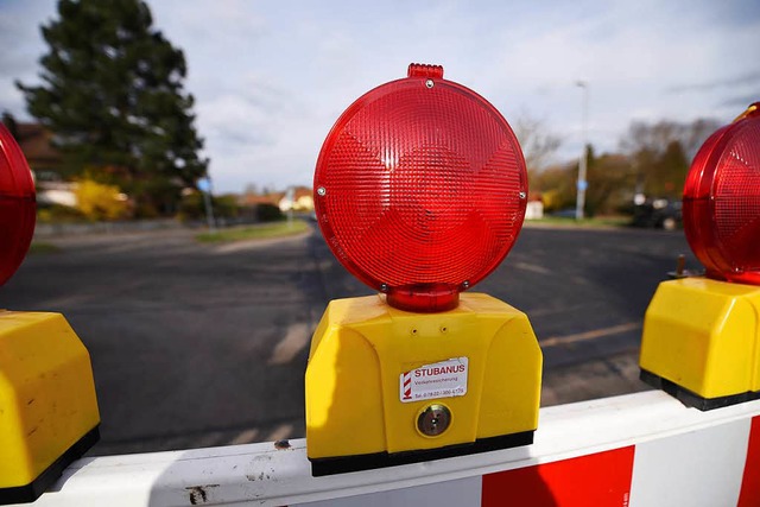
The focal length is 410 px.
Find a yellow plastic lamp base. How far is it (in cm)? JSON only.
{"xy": [419, 384], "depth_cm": 35.7}
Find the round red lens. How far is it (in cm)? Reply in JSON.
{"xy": [422, 189], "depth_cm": 33.7}
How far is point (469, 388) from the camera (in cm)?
36.7
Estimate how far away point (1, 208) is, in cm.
33.3
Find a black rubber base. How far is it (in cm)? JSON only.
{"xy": [413, 455], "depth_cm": 37.1}
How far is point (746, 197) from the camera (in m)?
0.438
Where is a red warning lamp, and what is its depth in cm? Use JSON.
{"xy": [419, 253], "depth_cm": 35.5}
